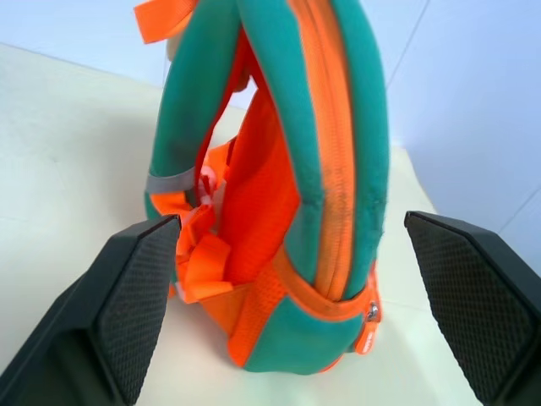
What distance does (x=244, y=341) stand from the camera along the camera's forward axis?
18.8 centimetres

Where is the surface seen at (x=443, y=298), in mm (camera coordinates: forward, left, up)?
(83, -44, -24)

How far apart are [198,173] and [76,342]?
0.18 metres

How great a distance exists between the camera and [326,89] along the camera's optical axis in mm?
120

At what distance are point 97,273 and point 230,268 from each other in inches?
5.58

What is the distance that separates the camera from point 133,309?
6.9 cm

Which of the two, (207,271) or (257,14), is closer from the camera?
(257,14)

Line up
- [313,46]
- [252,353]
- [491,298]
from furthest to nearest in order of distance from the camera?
[252,353] → [313,46] → [491,298]

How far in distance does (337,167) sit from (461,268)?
0.06m

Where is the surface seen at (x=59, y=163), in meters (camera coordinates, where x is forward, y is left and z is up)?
(0.351, 0.219, 0.042)

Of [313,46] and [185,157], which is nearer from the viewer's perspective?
[313,46]

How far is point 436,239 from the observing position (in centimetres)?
8.7

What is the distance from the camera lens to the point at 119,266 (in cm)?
6.7

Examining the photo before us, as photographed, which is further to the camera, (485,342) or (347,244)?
(347,244)

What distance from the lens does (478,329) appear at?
0.07 m

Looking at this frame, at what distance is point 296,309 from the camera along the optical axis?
15.0 cm

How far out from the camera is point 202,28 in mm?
166

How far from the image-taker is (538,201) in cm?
73.6

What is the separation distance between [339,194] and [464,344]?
0.204 ft

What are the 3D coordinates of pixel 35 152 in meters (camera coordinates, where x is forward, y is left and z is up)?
(0.357, 0.250, 0.054)

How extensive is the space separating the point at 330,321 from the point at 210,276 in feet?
0.27

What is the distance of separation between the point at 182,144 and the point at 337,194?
4.66 inches

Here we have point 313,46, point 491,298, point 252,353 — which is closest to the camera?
point 491,298
